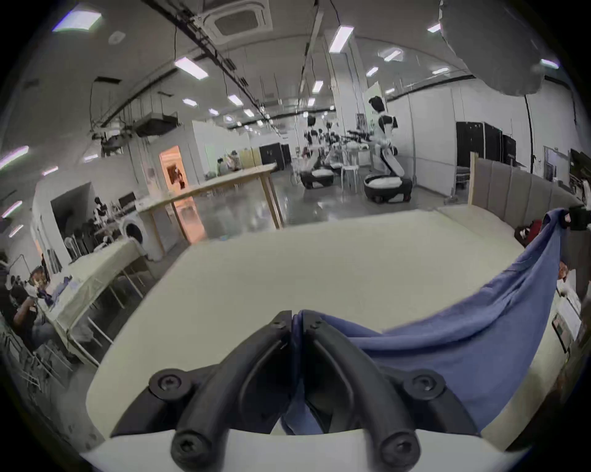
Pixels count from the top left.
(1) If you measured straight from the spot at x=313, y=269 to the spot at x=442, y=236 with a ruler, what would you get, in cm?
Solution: 62.5 cm.
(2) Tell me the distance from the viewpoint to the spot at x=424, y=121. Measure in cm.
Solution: 195.5 cm.
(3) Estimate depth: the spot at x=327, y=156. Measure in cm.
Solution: 436.4 cm.
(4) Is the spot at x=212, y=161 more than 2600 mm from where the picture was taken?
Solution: Yes.
